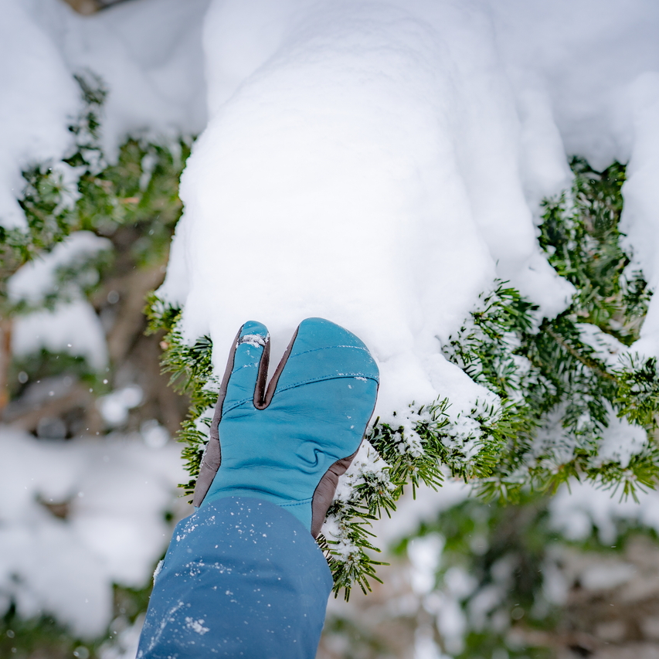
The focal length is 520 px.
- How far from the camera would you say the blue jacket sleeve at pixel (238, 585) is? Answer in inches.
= 16.7
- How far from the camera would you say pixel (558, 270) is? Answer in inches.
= 21.4
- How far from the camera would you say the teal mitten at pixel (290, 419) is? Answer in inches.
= 18.5
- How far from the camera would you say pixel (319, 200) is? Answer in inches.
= 18.1
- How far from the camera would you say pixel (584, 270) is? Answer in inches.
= 21.4
